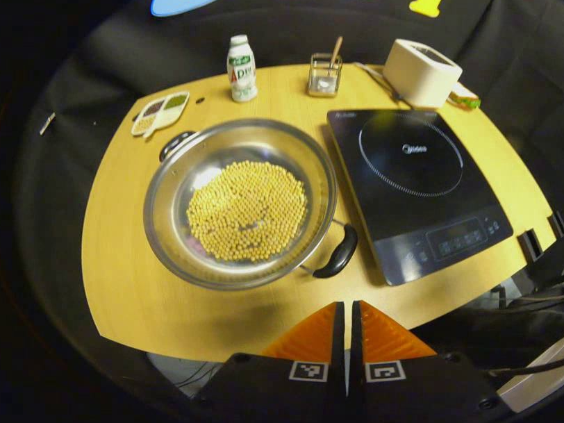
What is the depth value of pixel (372,103)?
Options: 10.0 centimetres | 21.3 centimetres | 45.3 centimetres
45.3 centimetres
Let me know the depth of pixel (394,90).
Options: 93.0 centimetres | 47.4 centimetres
47.4 centimetres
how far away is pixel (265,117) from the camera in this shot
Options: 28.7 centimetres | 45.4 centimetres | 71.9 centimetres | 18.1 centimetres
45.4 centimetres
Tell me how far into the scene pixel (295,171) sits, measured from the camera.
Options: 107.3 centimetres | 60.8 centimetres | 34.5 centimetres | 19.5 centimetres
34.5 centimetres
Say which is nearer to the lens: pixel (247,343) or pixel (244,92).
Options: pixel (247,343) | pixel (244,92)
pixel (247,343)
depth of pixel (284,284)
Options: 28.9 centimetres | 53.0 centimetres
28.9 centimetres
